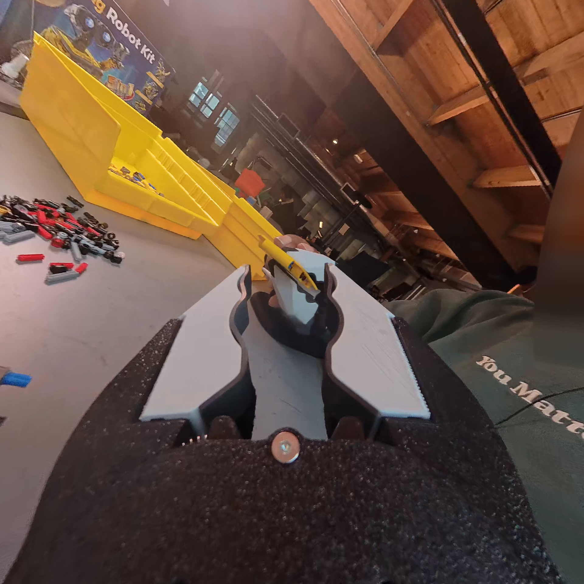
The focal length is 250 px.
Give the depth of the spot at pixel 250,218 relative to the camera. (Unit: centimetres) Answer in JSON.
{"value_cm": 48.5}
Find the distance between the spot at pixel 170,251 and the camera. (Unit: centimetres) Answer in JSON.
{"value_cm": 36.0}
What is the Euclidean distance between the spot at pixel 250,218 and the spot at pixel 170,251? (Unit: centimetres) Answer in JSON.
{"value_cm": 18.0}
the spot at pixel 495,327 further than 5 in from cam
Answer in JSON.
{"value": true}
